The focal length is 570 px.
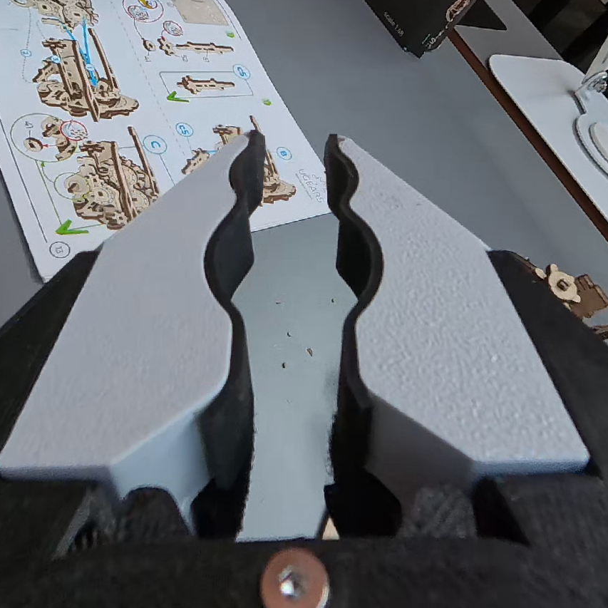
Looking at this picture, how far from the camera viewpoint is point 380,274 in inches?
3.59

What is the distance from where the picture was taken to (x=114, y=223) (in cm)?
20.4

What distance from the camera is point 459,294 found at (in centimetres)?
8.8

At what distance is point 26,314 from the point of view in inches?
3.35

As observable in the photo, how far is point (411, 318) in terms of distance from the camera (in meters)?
0.084

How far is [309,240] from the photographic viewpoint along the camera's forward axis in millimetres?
248

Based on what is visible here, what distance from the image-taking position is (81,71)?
0.226 meters

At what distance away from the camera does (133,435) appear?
0.234 ft

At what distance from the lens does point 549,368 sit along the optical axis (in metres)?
0.078
